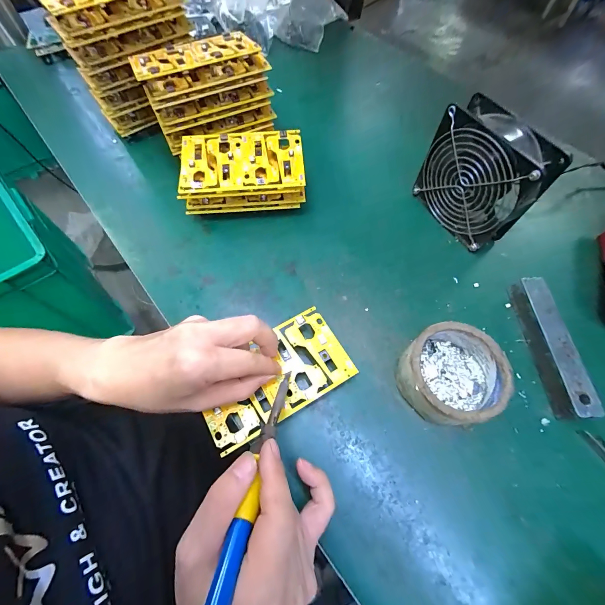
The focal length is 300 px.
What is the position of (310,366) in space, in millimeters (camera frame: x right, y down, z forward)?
(7, 61, 286)

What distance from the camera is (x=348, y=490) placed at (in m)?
0.259

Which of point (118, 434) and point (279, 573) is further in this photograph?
point (118, 434)

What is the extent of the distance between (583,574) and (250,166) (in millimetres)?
469

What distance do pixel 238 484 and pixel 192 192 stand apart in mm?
292

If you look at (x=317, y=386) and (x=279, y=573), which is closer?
(x=279, y=573)

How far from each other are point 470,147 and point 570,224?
200 millimetres

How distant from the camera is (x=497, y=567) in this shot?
9.25 inches

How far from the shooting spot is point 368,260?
361mm

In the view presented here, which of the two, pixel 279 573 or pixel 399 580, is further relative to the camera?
pixel 399 580

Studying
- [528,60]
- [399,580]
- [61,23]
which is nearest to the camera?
[399,580]

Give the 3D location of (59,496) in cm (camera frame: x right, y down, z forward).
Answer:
(-18.2, 14.5, 22.6)

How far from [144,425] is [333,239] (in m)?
0.297

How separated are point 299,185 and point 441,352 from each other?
0.235 metres

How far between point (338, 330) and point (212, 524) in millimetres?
196

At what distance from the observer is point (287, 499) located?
0.188 metres

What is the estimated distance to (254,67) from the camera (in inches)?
14.05

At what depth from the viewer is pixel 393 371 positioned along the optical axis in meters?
0.300

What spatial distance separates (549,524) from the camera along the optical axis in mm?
246

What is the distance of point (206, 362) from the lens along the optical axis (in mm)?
210

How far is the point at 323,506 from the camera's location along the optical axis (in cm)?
22.4

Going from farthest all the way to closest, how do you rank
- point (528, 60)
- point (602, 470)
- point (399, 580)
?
point (528, 60), point (602, 470), point (399, 580)

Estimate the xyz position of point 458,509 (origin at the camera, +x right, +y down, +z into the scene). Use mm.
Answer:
(130, 172, 251)
